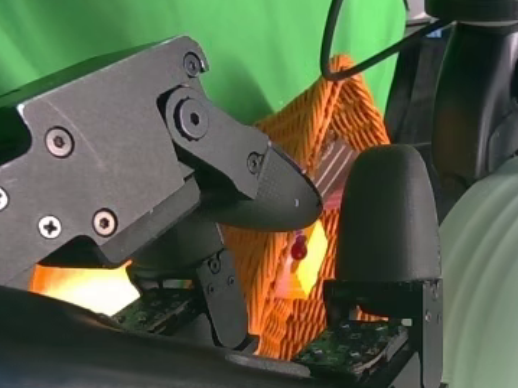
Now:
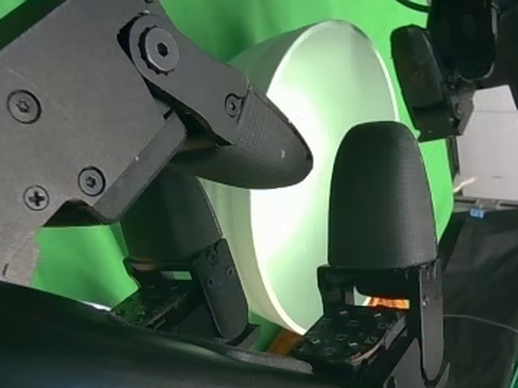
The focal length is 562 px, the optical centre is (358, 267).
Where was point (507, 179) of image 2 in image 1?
hidden
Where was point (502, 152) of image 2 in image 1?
out of view
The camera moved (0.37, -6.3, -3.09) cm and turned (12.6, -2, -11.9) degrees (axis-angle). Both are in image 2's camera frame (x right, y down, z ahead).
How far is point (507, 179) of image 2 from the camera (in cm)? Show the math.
Match in image 1: hidden, so can't triangulate
Depth by eye ≈ 287.9 cm
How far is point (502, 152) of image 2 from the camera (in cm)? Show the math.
Match in image 1: out of view, so can't triangulate
Depth by eye ≈ 277.4 cm
